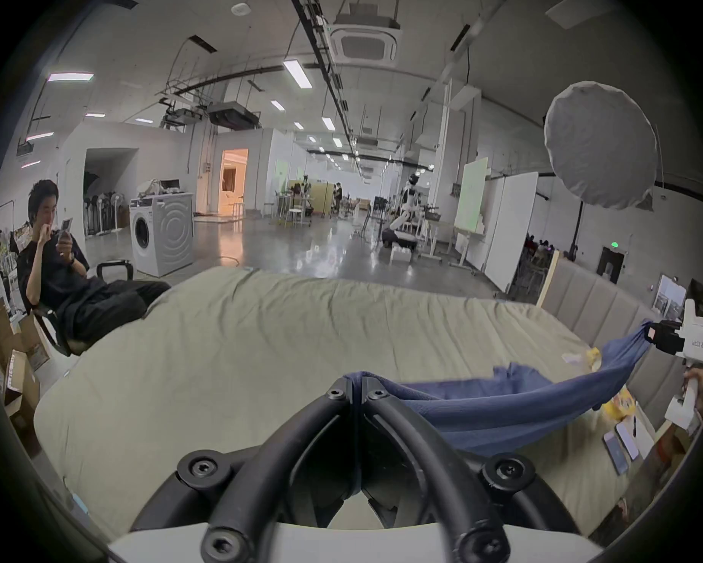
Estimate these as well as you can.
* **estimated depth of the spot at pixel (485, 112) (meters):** 4.5
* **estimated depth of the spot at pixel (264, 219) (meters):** 6.1
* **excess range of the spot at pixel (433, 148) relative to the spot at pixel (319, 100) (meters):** 0.9
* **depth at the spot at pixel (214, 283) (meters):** 0.8
